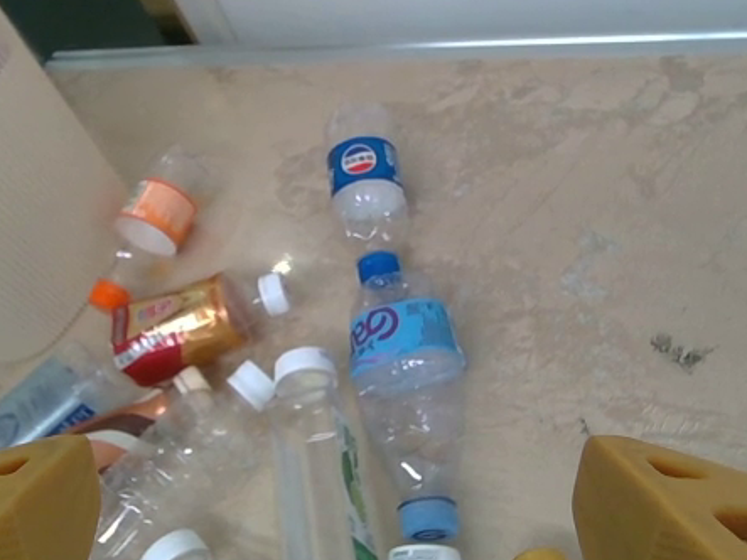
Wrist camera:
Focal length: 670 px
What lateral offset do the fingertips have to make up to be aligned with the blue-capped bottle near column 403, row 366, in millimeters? It comes to 40 millimeters right.
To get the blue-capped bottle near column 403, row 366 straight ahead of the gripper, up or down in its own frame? You'd move down.
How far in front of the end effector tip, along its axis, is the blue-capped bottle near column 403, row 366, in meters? That'd be 0.253 meters.
